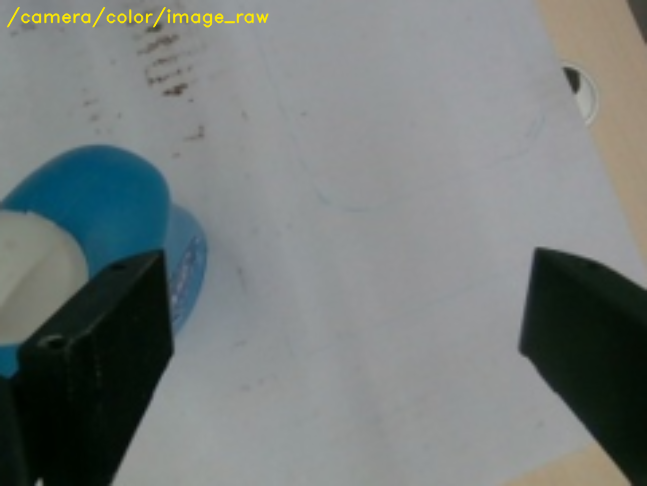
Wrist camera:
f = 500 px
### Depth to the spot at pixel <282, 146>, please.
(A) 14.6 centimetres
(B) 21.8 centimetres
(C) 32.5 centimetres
C

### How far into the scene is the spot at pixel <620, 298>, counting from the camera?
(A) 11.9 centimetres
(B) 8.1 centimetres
B

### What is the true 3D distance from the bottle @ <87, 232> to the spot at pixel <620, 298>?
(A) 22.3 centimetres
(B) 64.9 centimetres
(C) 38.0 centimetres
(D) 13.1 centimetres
D

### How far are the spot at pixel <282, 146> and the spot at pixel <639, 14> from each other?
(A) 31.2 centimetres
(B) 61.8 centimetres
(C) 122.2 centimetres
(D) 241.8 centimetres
C

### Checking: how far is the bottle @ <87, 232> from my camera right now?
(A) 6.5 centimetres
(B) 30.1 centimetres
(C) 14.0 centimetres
C

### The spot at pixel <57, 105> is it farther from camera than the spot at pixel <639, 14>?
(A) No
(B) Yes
A

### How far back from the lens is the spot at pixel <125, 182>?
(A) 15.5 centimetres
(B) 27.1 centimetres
A

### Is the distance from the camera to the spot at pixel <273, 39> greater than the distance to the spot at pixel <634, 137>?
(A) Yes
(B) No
B

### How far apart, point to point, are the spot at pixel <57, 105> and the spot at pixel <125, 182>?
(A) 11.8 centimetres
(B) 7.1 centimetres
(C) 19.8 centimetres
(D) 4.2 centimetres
C

